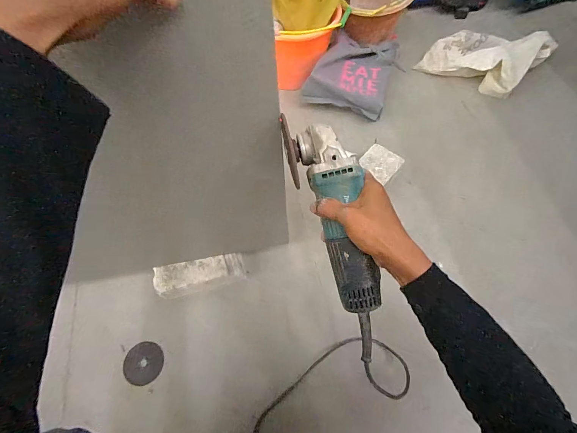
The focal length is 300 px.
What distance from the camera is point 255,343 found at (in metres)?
0.711

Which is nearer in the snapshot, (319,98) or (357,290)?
(357,290)

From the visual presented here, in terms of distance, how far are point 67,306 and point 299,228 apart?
1.897 ft

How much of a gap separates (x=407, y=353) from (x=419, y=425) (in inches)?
5.35

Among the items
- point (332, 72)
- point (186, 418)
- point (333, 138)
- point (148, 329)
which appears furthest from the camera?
point (332, 72)

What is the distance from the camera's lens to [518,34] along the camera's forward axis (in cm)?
115.3

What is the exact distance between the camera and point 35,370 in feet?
0.767

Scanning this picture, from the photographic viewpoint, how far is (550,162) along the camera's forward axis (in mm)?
857

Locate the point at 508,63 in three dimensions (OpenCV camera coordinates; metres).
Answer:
(0.653, -0.453, 0.909)

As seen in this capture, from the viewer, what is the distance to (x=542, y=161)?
84.6 cm

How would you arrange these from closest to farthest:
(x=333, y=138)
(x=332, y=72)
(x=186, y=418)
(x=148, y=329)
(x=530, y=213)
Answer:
1. (x=333, y=138)
2. (x=186, y=418)
3. (x=148, y=329)
4. (x=530, y=213)
5. (x=332, y=72)

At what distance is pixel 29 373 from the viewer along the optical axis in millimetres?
230

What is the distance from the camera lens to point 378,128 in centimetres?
94.6

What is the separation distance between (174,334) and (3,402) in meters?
0.501

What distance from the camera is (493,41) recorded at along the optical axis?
1.044 metres

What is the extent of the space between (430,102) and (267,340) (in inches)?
35.29

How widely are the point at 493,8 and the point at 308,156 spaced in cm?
127.2

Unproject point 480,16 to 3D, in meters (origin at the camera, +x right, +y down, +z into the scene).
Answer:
(0.731, -0.757, 1.164)

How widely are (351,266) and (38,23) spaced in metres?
0.350

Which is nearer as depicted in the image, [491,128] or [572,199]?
[572,199]

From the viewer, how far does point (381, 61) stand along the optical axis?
0.967 metres

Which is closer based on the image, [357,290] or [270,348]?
[357,290]

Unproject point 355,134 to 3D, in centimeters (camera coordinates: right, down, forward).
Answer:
(20.2, -24.6, 91.6)
